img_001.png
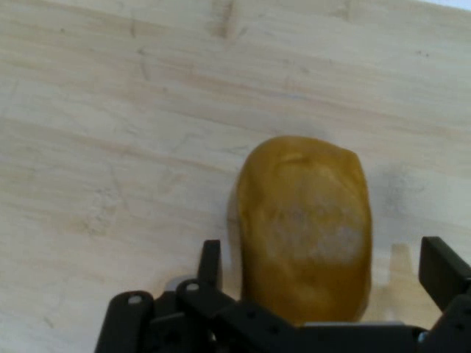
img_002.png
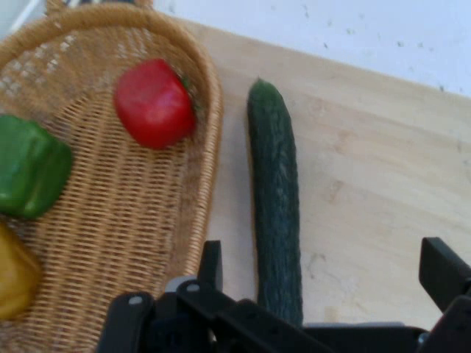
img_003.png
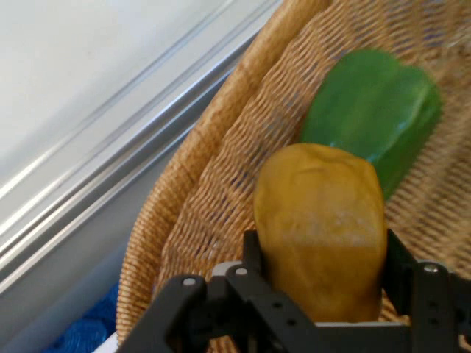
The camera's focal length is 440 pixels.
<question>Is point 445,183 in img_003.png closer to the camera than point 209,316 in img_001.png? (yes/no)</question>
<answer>No</answer>
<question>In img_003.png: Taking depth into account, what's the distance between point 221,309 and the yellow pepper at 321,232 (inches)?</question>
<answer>1.8 inches</answer>
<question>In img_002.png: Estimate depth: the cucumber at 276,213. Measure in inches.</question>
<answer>13.6 inches</answer>
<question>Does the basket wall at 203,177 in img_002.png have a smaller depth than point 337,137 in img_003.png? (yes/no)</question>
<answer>No</answer>
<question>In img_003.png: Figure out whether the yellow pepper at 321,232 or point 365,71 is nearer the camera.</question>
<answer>The yellow pepper at 321,232</answer>
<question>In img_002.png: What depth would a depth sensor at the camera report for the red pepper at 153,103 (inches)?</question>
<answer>14.6 inches</answer>
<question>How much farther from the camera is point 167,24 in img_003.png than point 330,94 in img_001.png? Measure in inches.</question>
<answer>7.0 inches</answer>
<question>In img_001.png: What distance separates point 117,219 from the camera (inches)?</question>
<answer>9.1 inches</answer>
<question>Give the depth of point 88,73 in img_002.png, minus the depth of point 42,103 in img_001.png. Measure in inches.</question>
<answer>8.5 inches</answer>
